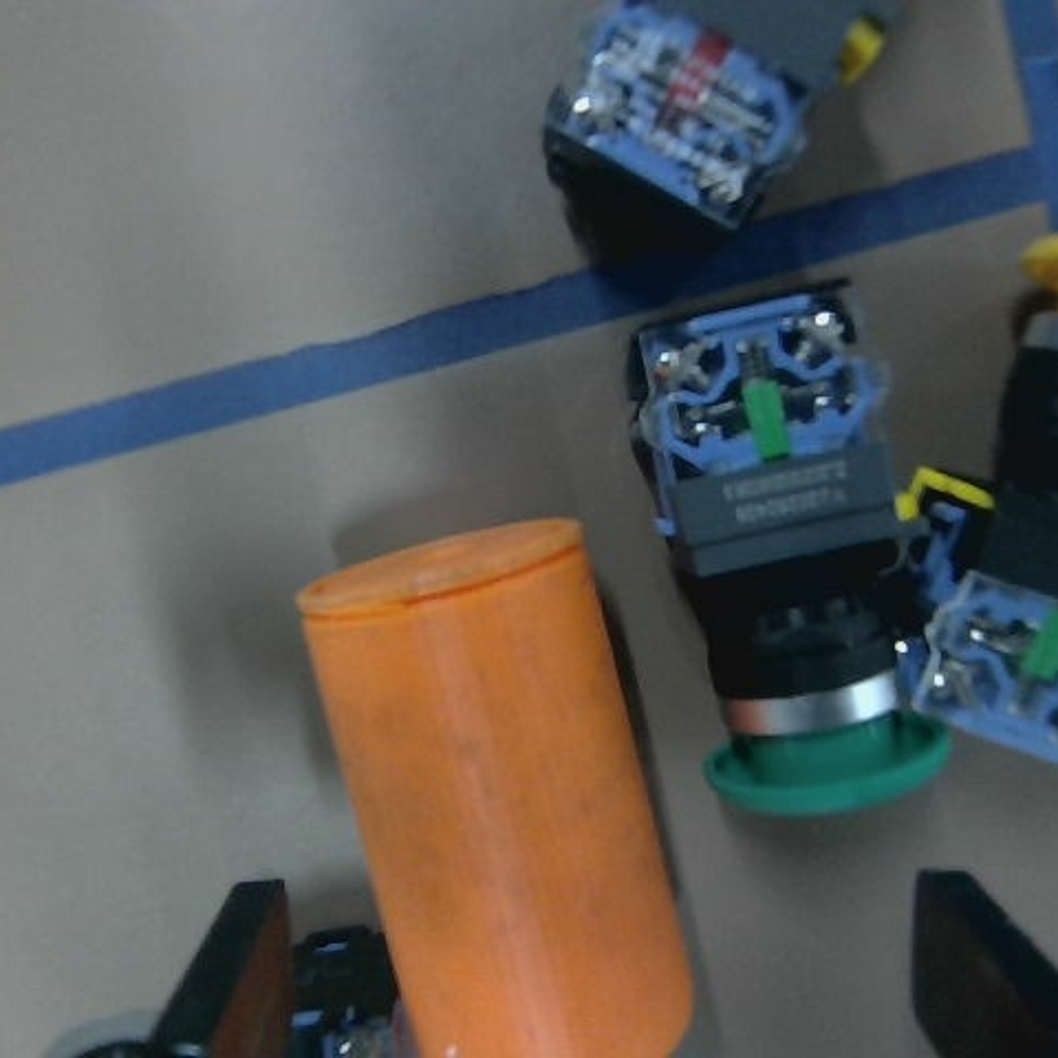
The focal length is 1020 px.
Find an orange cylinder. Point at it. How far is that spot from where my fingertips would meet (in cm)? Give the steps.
Where the fingertips would meet: at (592, 898), depth ~ 16.0 cm
Orange cylinder: at (459, 649), depth ~ 13.6 cm
Forward = object depth - fingertip depth = 13.6 - 16.0 = -2.4 cm
Right of the fingertips ~ -1.9 cm
Down from the fingertips ~ -4.2 cm
Straight-line distance = sqrt(forward**2 + right**2 + down**2) = sqrt((-2.4)**2 + (-1.9)**2 + (-4.2)**2) = 5.2 cm
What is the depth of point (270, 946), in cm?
13.5
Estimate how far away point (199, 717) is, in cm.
18.3
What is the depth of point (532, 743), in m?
0.14
